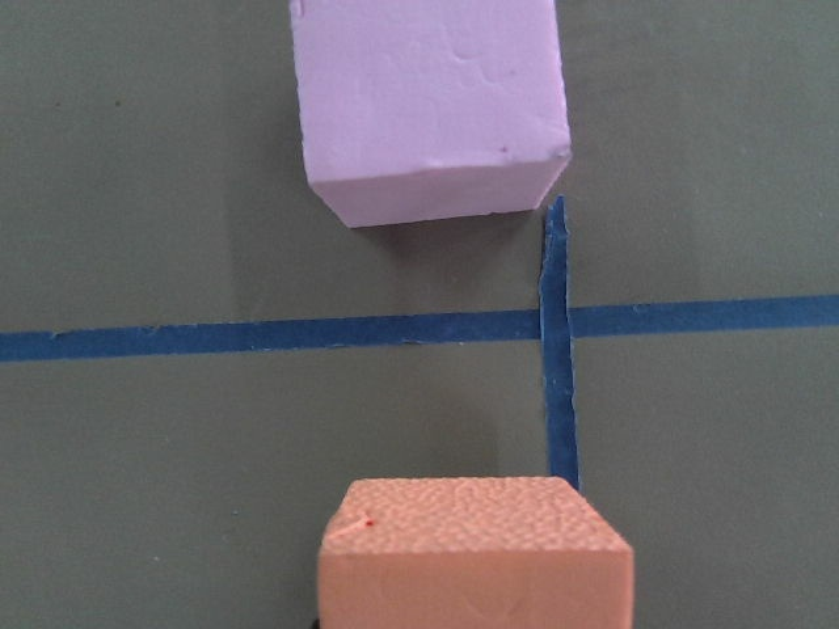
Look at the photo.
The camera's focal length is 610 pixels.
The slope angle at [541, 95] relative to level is 1°.
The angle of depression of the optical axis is 86°.
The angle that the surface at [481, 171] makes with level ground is 88°.
